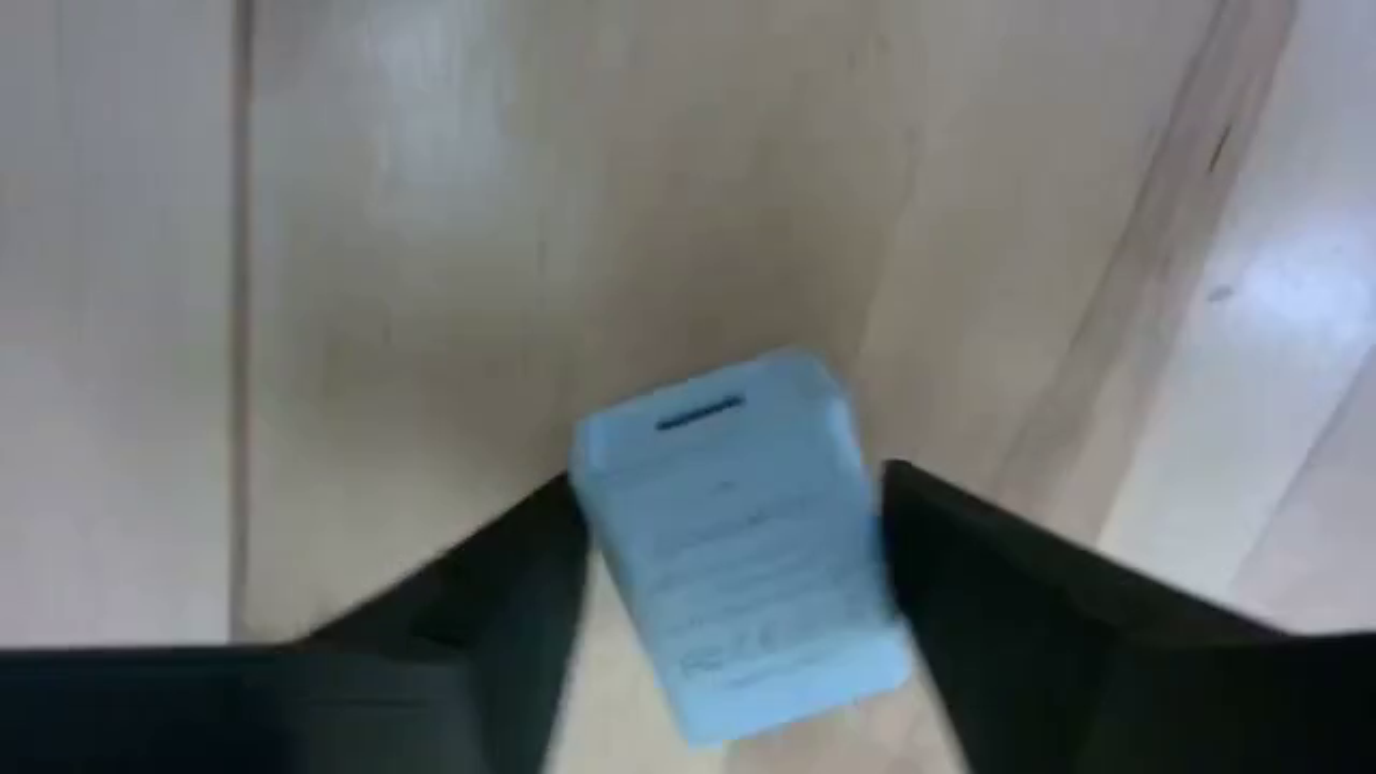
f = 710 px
Give an estimate of the overall length of the light-blue block. Answer in a sentence.
I'd guess 0.050 m.
What is the distance between the camera and the light-blue block? Tell me briefly.
0.088 m.
Tell me if the light-blue block would slide into a 0.05 m opening without touching the sides.
Yes
